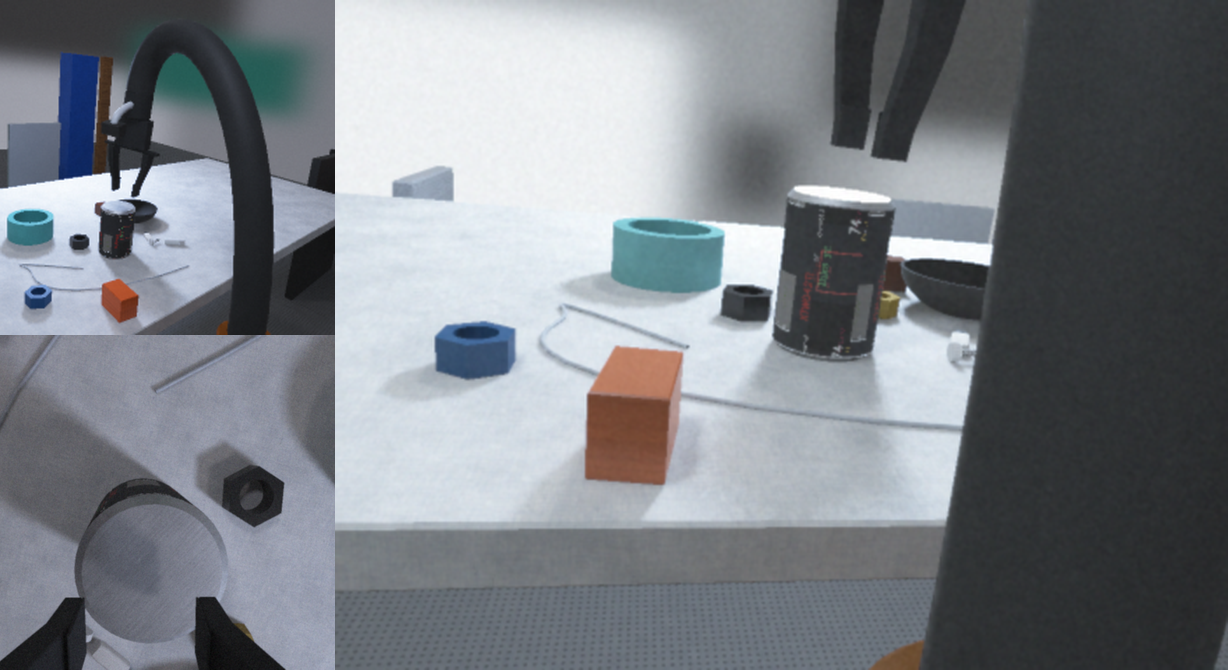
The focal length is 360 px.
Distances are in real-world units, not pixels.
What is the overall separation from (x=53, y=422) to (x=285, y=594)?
0.225m

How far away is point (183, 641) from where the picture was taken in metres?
0.294

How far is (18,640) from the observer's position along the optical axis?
0.279 metres

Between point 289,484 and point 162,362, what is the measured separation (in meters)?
0.133

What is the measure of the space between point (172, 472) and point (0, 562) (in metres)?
0.149

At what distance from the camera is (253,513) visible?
26.4 cm

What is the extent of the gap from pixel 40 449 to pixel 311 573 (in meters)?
0.233

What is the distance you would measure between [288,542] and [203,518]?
0.147 m

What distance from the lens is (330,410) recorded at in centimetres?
28.0

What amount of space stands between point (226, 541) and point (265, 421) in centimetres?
9.6

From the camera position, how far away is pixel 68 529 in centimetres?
27.1

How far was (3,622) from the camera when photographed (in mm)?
275

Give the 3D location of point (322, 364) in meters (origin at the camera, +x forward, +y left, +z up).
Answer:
(0.274, -0.114, 0.102)

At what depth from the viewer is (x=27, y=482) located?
26.2cm

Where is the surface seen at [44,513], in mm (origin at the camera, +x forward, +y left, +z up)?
(267, 93, -8)

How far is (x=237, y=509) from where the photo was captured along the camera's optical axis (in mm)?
262

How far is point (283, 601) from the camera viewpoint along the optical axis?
11.73 inches

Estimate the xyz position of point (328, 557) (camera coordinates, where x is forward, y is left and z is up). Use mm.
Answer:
(297, -128, -44)
